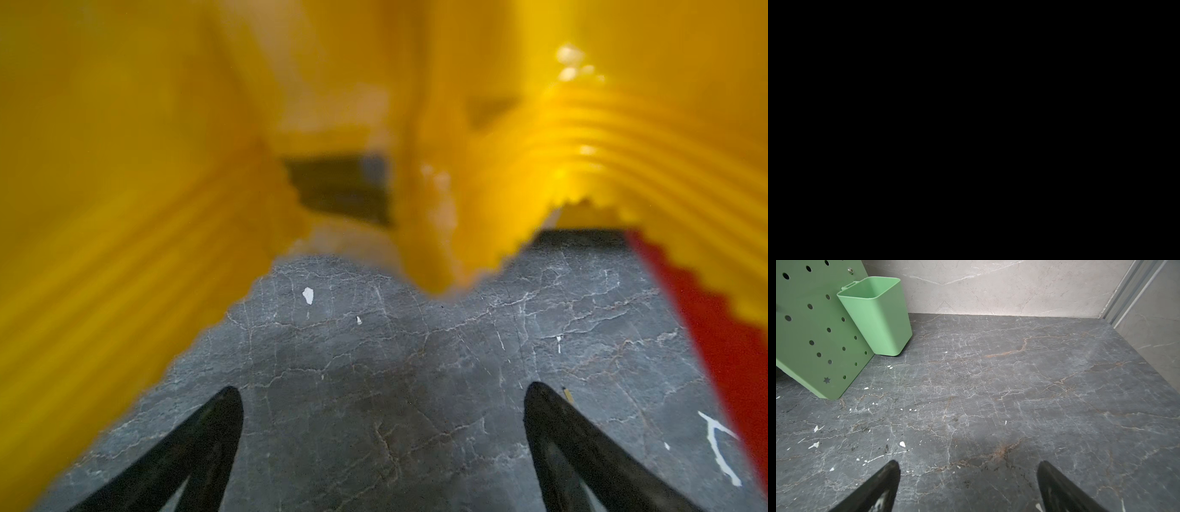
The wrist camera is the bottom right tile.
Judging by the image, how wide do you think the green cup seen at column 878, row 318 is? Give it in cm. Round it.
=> That'd be about 9 cm.
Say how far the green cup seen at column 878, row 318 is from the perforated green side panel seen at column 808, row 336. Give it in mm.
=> Roughly 83 mm in a straight line.
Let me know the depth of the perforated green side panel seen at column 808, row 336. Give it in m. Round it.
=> Approximately 0.18 m.
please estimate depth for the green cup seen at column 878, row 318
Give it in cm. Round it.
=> Close to 22 cm.
